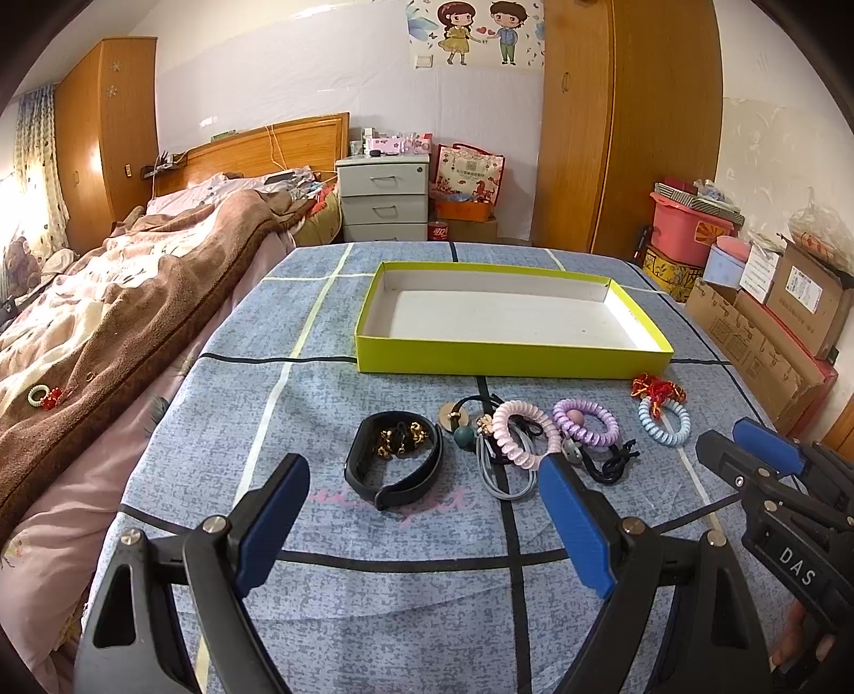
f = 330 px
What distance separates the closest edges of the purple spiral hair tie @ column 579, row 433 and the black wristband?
7.8 centimetres.
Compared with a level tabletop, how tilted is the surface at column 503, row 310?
2°.
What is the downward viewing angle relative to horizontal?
37°.
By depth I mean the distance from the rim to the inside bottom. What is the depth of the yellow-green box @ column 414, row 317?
3.0 centimetres.
